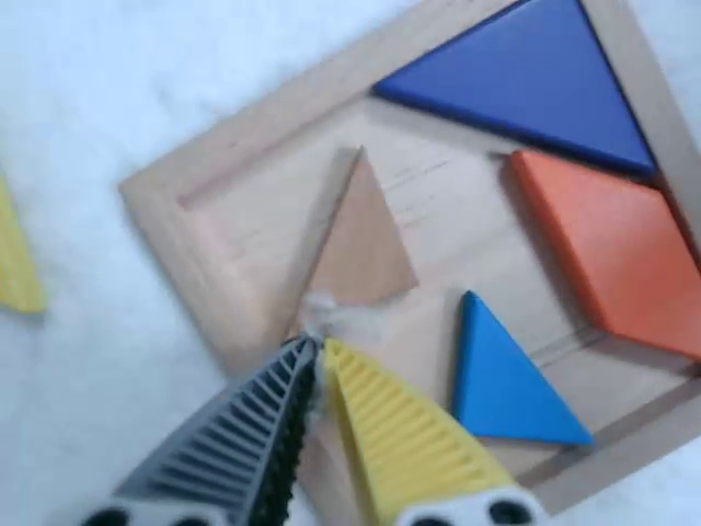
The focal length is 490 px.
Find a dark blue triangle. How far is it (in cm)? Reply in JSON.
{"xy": [527, 82], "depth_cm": 11.0}
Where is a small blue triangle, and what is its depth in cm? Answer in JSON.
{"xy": [498, 373], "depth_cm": 12.0}
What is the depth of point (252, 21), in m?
0.12
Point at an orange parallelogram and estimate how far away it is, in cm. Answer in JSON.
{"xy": [613, 258], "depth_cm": 11.4}
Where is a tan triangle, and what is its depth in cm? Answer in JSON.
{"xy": [360, 247], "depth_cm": 11.9}
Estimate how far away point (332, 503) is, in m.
0.12
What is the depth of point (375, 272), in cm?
12.0
